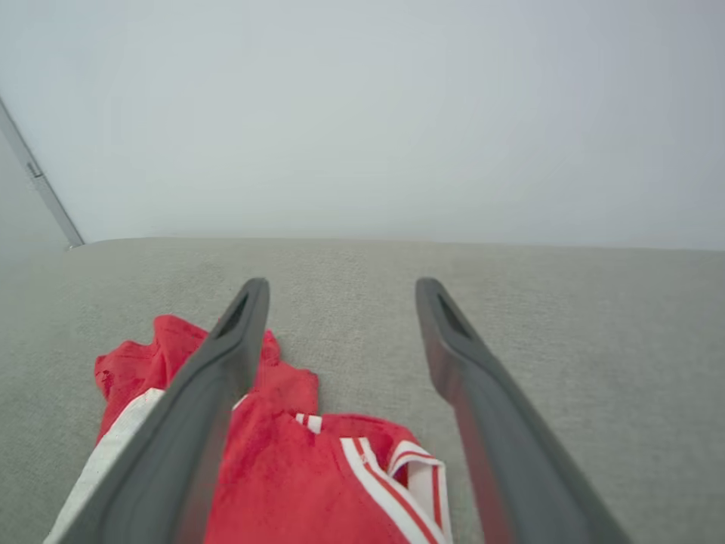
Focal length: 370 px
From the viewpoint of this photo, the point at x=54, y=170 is 824 millimeters away.
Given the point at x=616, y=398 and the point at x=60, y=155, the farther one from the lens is the point at x=60, y=155.
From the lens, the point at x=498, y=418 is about 69 millimeters away.
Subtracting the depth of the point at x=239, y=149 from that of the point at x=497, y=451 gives -600 millimeters.
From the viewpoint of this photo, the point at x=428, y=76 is 527 millimeters away.
